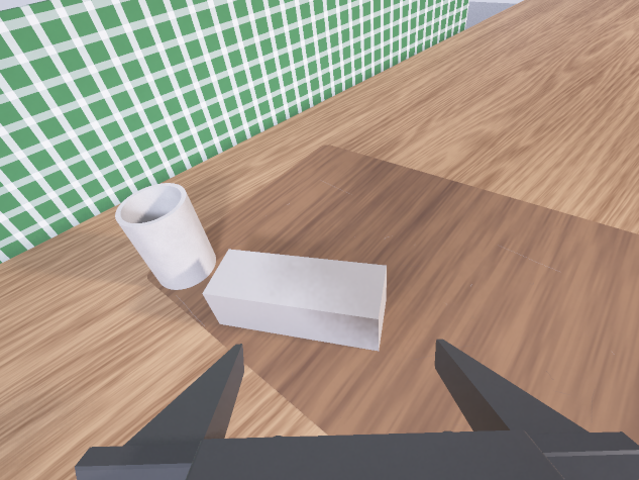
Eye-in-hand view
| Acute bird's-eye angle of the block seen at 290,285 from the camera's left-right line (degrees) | 14 |
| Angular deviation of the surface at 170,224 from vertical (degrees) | 0 |
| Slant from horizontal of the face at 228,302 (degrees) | 89 |
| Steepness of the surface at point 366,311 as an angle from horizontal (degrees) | 1 |
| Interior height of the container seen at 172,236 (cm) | 7 |
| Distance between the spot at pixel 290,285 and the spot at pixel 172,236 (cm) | 10 |
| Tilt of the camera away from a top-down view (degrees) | 47 |
